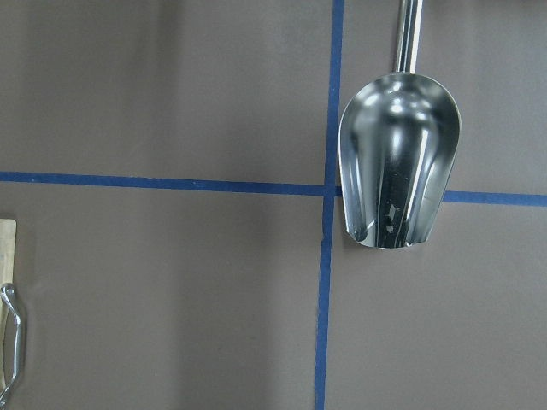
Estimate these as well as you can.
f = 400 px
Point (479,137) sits 35.7 centimeters from the camera.
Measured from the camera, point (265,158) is 37.1 centimeters away.
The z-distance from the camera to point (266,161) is 37.1 centimeters.
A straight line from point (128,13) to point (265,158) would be 19.8 centimeters long.
